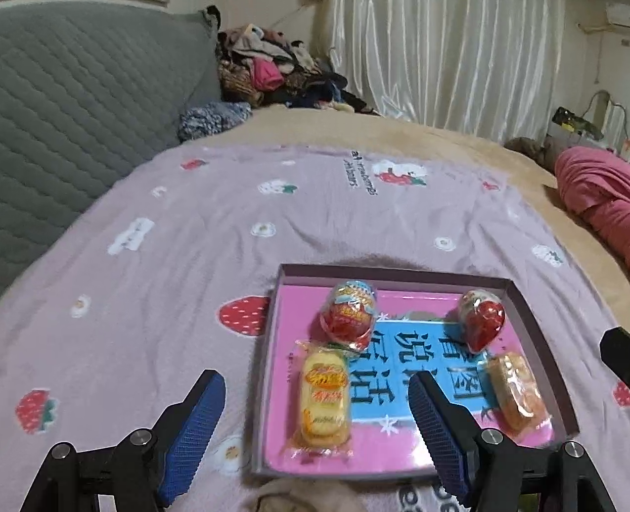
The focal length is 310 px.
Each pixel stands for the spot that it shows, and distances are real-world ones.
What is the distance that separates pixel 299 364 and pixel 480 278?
0.254 meters

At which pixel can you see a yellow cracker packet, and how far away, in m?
[325, 400], 0.218 m

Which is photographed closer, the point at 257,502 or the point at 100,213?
the point at 257,502

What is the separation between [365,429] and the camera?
0.225 metres

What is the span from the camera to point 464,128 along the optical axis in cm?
230.9

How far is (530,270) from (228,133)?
3.238 feet

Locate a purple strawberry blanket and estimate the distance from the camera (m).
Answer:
(166, 272), 0.362 m

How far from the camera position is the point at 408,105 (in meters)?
2.172

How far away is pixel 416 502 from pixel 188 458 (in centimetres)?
20.4

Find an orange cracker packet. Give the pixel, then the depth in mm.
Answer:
[517,395], 216 mm

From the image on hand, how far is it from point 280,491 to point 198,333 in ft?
0.610

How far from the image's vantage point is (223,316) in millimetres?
316

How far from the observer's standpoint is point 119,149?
2.214 feet

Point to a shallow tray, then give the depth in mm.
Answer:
(394, 272), 355 mm

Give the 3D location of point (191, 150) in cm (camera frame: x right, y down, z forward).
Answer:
(-33.3, -29.5, 75.0)

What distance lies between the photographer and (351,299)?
0.282 m

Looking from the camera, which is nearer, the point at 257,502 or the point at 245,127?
the point at 257,502

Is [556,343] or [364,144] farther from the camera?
[364,144]

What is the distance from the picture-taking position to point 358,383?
26.3 centimetres

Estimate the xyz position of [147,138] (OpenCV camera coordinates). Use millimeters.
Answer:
(-516, -380, 802)

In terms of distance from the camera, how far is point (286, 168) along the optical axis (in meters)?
0.643

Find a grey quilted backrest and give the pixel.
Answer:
(28, 128)
